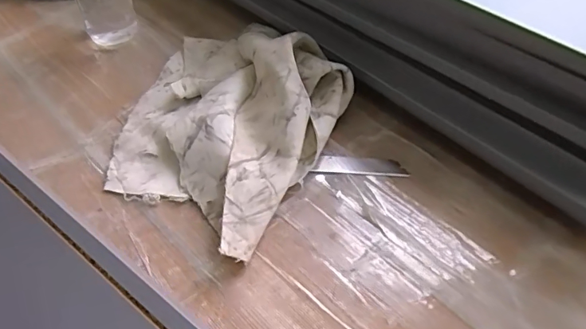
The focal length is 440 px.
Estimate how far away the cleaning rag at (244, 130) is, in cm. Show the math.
Edge pixels: (326, 59), (220, 253)
Real size ≈ 19.8 cm
Apparent size = sqrt((326 - 220)^2 + (253 - 59)^2) = 221 px
Distance from the camera = focal length * real size / apparent size = 440 * 19.8 / 221 = 39.4 cm
